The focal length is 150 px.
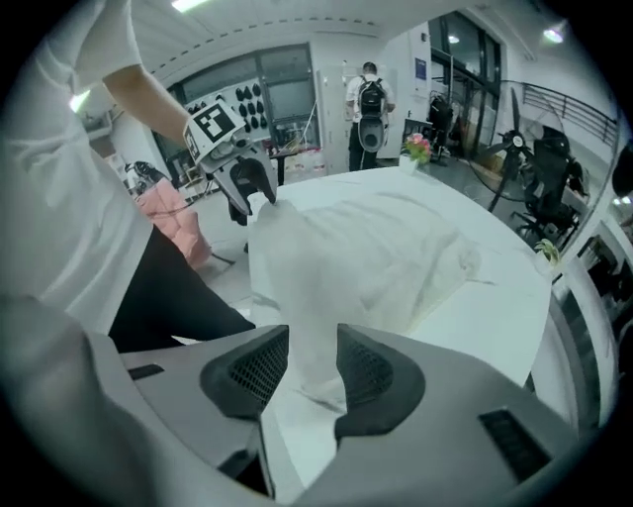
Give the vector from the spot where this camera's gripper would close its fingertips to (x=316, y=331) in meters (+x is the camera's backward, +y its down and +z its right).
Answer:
(-0.057, 0.040, 0.008)

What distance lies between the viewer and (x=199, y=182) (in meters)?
2.378

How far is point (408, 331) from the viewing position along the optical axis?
0.150 metres

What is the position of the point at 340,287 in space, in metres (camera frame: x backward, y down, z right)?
(-0.201, 0.050, 0.036)

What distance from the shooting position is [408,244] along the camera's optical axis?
25.0cm

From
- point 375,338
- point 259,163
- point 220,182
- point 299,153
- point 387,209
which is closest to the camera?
point 375,338

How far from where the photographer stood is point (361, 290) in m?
0.195

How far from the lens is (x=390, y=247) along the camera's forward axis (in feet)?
0.815

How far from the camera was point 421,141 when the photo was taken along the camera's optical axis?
401 mm

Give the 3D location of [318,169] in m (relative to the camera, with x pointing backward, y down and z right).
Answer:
(-2.329, -1.369, 0.069)

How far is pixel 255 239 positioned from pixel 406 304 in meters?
0.284

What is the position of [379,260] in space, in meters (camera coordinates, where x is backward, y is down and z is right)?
(-0.229, 0.015, 0.103)

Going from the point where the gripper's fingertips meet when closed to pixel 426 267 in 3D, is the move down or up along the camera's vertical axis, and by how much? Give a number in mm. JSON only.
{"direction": "up", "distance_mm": 26}

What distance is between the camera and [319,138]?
2.371 meters

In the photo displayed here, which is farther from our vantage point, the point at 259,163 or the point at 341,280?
the point at 259,163

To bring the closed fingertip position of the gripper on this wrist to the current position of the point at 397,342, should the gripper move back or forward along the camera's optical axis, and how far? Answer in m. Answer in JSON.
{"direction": "back", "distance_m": 0.036}

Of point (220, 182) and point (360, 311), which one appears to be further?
point (220, 182)

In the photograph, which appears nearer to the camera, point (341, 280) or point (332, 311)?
point (332, 311)

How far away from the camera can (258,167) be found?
0.846 ft

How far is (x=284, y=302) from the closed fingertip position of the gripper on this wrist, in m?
0.094

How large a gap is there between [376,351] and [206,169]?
1.015 feet

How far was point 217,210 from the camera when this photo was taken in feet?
6.708

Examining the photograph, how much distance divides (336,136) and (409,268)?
2.599 m

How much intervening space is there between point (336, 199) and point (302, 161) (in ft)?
7.671

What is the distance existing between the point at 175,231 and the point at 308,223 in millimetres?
1302

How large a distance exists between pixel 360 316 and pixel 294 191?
391mm

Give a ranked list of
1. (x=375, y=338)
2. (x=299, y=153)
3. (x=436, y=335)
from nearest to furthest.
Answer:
(x=375, y=338), (x=436, y=335), (x=299, y=153)
